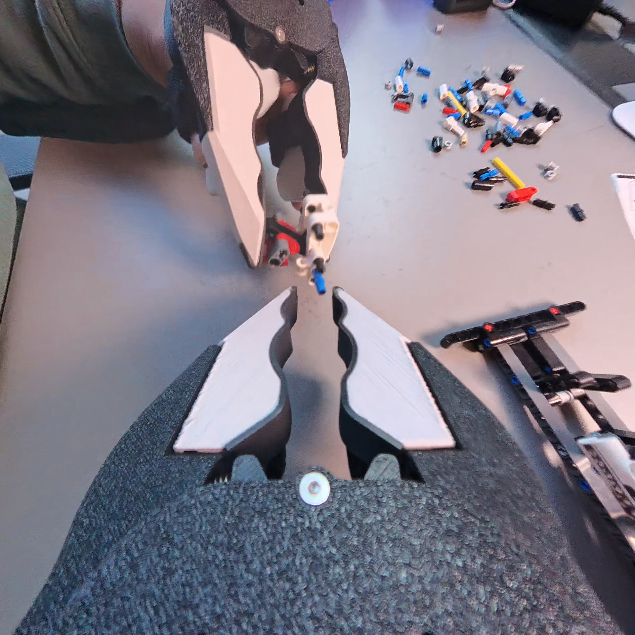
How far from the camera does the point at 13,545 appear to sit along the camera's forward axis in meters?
0.129

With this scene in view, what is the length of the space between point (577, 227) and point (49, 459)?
1.311 feet

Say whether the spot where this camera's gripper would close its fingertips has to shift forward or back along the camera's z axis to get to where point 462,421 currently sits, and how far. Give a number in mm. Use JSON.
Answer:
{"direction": "back", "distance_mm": 84}

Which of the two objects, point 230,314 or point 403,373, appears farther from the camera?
point 230,314

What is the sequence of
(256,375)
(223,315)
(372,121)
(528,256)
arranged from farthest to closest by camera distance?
(372,121)
(528,256)
(223,315)
(256,375)

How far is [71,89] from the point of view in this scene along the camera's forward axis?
0.205 m

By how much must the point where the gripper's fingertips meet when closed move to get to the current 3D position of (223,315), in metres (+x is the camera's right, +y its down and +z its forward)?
(-0.064, 0.013, 0.029)

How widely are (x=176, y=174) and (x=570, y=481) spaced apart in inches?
13.81

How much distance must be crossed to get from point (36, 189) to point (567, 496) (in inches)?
16.85

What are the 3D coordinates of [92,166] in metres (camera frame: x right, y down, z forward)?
(-0.199, -0.133, 0.235)

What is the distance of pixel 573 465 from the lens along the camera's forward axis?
13.7cm

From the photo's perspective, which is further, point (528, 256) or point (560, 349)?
point (528, 256)

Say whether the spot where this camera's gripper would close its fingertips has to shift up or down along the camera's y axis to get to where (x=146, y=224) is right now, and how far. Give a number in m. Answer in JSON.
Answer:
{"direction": "up", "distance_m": 0.059}

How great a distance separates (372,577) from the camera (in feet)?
0.135

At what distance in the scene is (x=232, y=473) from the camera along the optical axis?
0.060 metres

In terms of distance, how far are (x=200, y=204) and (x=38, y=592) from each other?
24.3cm

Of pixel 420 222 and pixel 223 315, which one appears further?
pixel 420 222

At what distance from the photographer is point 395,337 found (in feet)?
0.323

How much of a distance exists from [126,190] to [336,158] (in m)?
0.184

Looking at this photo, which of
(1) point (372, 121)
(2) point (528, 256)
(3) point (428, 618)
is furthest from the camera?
(1) point (372, 121)

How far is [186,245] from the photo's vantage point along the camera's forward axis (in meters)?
0.204

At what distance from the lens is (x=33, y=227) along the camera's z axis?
0.206 metres

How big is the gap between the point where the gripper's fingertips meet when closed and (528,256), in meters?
0.178

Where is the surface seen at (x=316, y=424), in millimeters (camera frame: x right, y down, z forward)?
(-1, 63, 155)

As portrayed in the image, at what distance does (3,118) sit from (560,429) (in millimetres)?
474

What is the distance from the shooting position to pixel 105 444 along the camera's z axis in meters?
0.148

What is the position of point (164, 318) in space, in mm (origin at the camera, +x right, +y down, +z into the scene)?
(-103, 1, 179)
